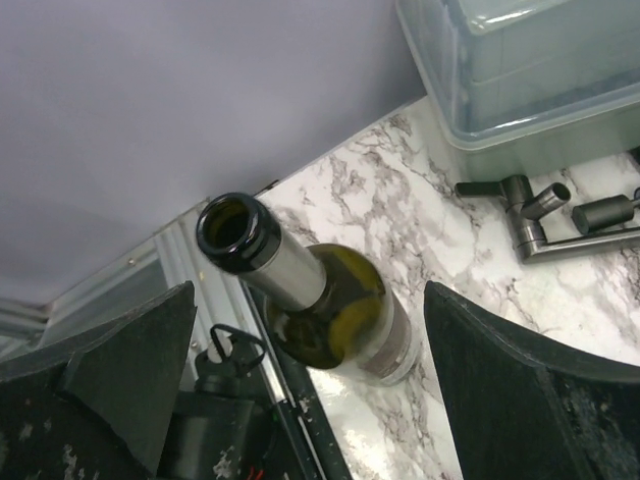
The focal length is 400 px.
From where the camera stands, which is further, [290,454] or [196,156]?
[196,156]

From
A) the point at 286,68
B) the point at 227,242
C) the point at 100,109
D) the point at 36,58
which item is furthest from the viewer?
the point at 286,68

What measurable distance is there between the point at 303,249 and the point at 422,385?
251 millimetres

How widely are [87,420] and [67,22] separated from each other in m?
0.356

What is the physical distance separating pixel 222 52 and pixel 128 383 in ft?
1.210

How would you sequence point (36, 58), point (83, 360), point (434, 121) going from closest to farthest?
point (83, 360), point (36, 58), point (434, 121)

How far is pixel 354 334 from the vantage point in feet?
0.713

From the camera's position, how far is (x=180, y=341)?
0.135 meters

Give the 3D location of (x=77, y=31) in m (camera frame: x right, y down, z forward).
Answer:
(-0.200, -0.172, 0.328)

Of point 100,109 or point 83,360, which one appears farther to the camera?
point 100,109

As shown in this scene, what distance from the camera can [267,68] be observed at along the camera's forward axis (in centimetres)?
42.4

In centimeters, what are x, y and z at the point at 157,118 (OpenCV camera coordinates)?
(-17.0, -12.7, 41.6)

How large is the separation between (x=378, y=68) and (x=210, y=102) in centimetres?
20.5

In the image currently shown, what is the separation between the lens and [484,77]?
0.924ft

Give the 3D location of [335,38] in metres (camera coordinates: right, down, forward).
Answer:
(0.017, -0.217, 0.428)

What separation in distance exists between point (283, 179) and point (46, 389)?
1.509 ft

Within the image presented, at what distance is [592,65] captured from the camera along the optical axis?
0.277 metres

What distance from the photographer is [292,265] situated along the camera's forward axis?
163 millimetres

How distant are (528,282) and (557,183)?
0.094 m

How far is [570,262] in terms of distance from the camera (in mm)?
364

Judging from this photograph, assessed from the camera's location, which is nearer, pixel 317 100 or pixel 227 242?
pixel 227 242

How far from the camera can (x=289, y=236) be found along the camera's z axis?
0.160 meters

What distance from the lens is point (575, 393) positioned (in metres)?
0.061
